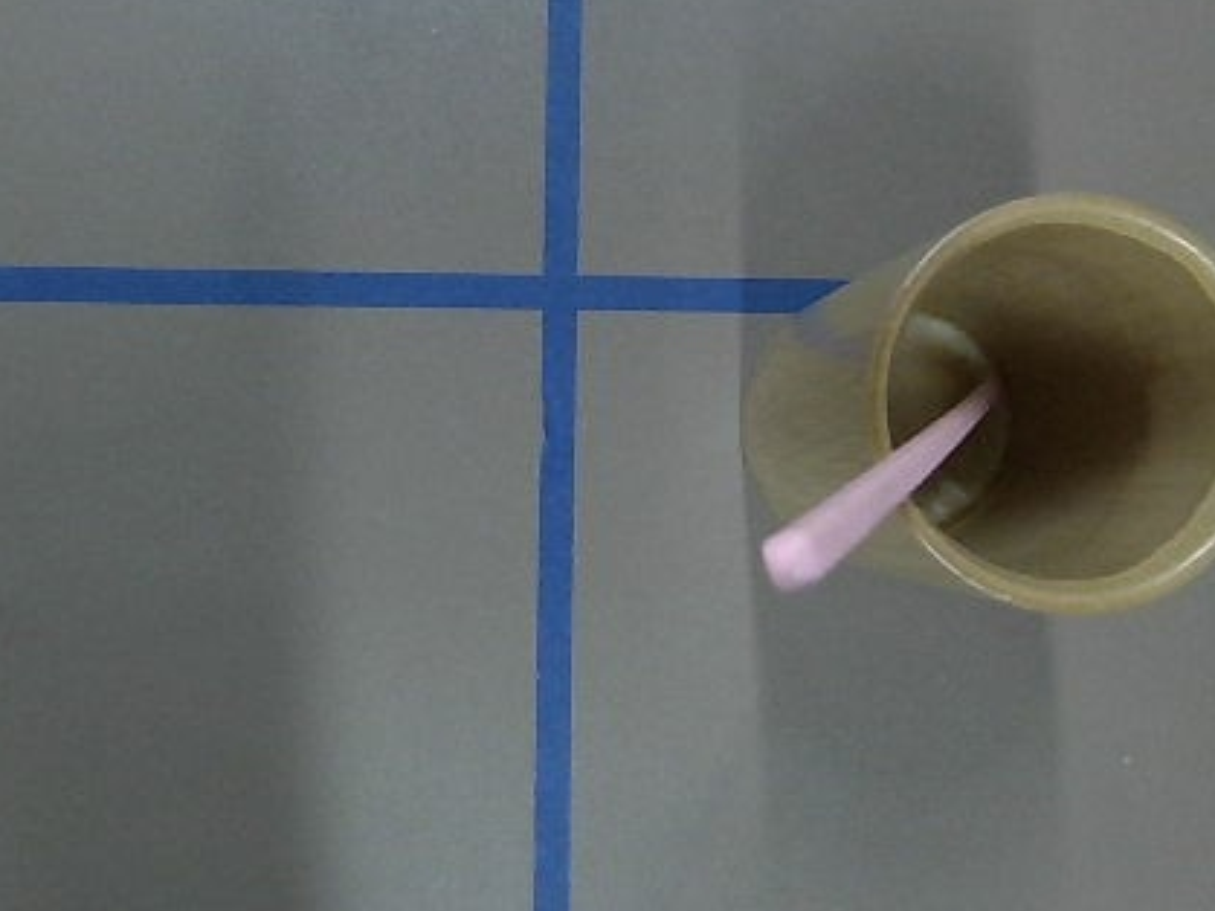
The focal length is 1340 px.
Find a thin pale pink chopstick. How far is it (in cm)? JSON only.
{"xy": [877, 488], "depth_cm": 22.6}
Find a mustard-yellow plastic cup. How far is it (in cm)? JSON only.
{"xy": [1080, 401], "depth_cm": 34.2}
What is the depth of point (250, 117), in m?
0.39
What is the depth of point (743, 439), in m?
0.38
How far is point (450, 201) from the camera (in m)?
0.39
